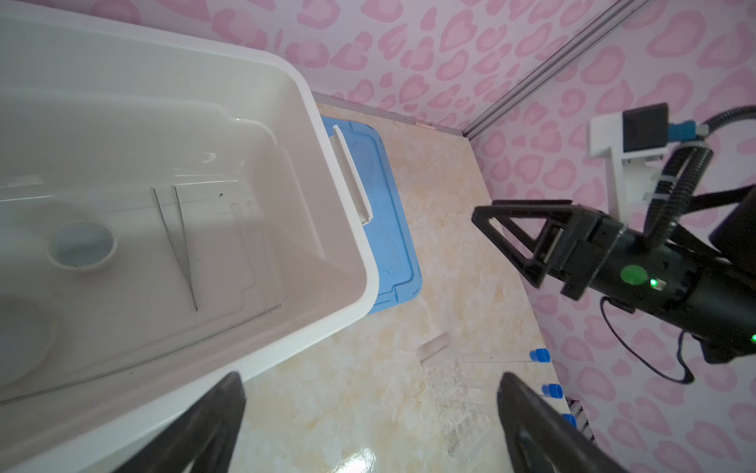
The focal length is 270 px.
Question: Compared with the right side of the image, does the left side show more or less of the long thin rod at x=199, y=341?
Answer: More.

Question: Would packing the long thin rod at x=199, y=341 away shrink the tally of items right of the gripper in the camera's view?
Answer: No.

